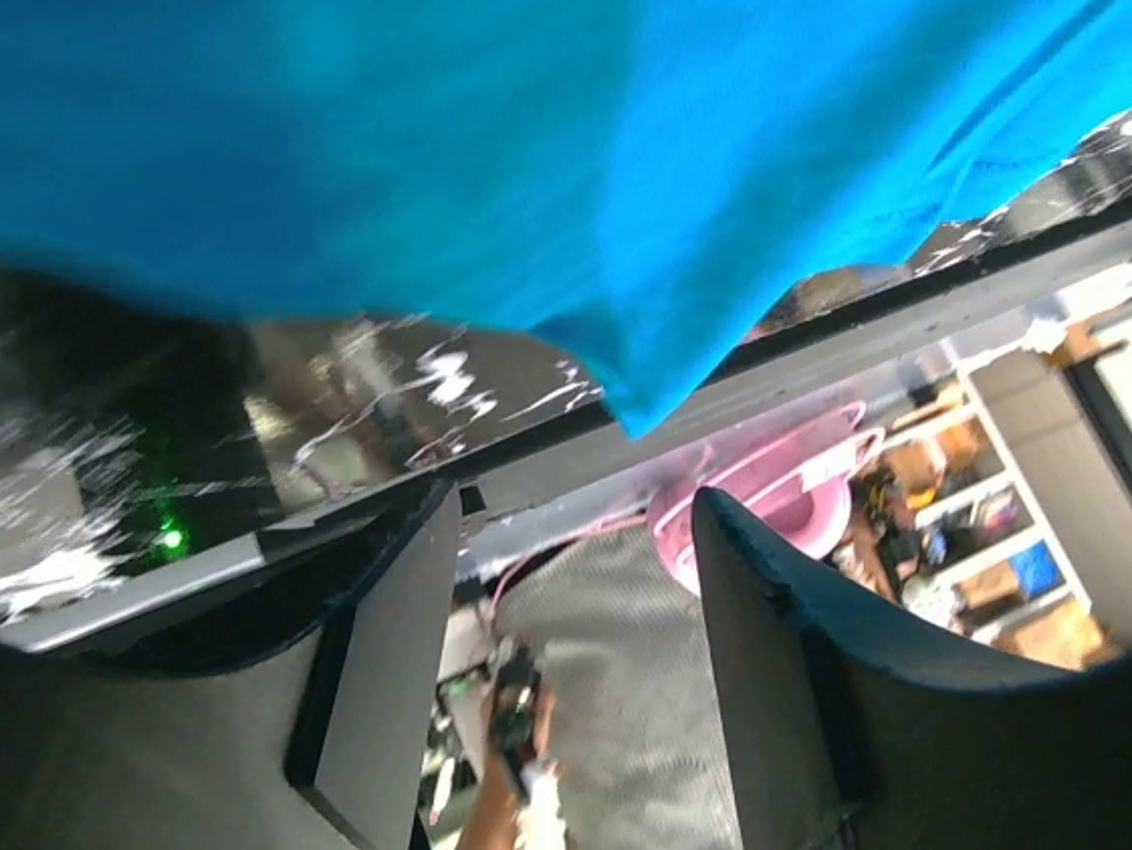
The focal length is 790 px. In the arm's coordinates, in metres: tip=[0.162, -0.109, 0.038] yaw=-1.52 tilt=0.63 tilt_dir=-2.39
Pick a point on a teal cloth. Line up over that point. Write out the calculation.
Teal cloth: at (588, 124)
Where the gripper would land: (510, 355)
Gap right in the picture ≈ 0.015 m
Gap up in the picture ≈ 0.074 m
Picture right, in the arm's axes = (cos(yaw), sin(yaw)) = (cos(-1.52), sin(-1.52)) = (0.051, -0.999)
Picture up, in the arm's axes = (-sin(yaw), cos(yaw)) = (0.999, 0.051)
Move = gap right * picture right + gap up * picture up = 0.015 * (0.051, -0.999) + 0.074 * (0.999, 0.051) = (0.075, -0.011) m
Target = tip + move = (0.162, -0.109) + (0.075, -0.011) = (0.237, -0.120) m
Distance to move = sqrt(0.075^2 + (-0.011)^2) = 0.076 m
Lined up before the move (within 0.02 m)? 0.076 >= 0.02, so no
